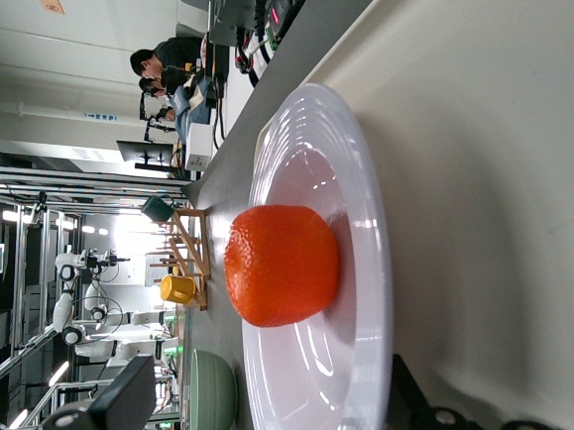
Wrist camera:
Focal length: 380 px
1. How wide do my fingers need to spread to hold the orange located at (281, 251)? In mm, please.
roughly 63 millimetres
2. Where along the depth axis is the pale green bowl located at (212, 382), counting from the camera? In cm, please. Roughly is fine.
roughly 50 centimetres
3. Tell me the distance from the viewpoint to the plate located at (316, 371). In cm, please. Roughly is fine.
roughly 23 centimetres
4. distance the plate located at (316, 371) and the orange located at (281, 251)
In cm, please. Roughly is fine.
roughly 9 centimetres
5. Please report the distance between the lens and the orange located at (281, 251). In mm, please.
roughly 192 millimetres
